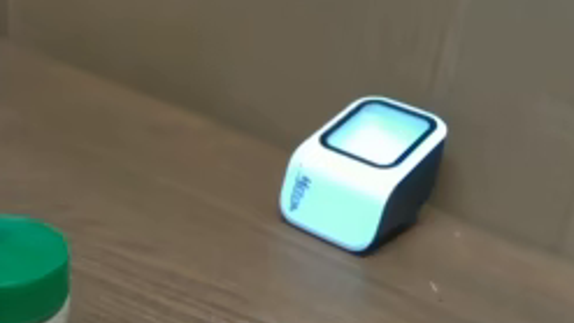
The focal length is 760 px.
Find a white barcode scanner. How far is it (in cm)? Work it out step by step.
Pixel: (361, 168)
Edges: (303, 143), (426, 198)
Size in pixels = √((426 - 303)² + (198 - 143)²) = 135 px
Physical size ≈ 11.0 cm
Depth = focal length × physical size / size in pixels = 760 × 11.0 / 135 = 61.9 cm
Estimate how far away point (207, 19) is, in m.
0.802
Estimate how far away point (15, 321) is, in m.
0.321
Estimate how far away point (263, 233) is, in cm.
58.3
